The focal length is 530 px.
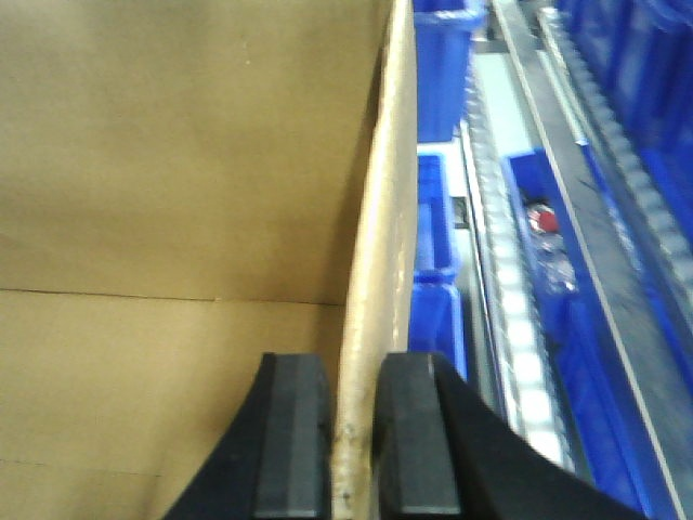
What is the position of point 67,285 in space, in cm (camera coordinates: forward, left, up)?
(37.0, 18.9, -3.0)

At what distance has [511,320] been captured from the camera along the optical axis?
0.500m

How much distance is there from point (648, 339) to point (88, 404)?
0.411 meters

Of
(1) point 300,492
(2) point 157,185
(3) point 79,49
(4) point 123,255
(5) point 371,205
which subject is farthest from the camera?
(4) point 123,255

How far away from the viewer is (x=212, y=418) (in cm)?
32.6

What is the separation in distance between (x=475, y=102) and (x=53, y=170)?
63.5 cm

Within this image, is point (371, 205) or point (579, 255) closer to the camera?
point (371, 205)

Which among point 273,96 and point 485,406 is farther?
point 273,96

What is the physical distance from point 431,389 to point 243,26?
0.167 metres

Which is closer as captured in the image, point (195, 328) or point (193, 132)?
point (193, 132)

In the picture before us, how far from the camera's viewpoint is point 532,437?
16.66 inches

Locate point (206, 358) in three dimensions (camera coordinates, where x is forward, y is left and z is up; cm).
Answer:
(34.9, 8.9, -7.5)

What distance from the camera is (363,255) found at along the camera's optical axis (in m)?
0.120

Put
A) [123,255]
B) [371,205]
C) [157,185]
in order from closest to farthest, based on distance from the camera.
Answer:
[371,205], [157,185], [123,255]

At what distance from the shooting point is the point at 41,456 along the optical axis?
0.312m

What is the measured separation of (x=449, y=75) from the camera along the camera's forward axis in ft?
2.071

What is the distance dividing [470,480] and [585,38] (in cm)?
83.7

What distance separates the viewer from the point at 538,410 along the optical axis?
1.453ft

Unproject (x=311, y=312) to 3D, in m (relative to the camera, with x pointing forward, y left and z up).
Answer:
(0.361, 0.022, -0.048)

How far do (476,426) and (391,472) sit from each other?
0.61 inches

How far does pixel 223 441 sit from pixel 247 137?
0.600 ft

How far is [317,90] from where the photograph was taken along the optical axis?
0.744ft

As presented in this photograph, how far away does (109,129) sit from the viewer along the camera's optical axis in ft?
0.816
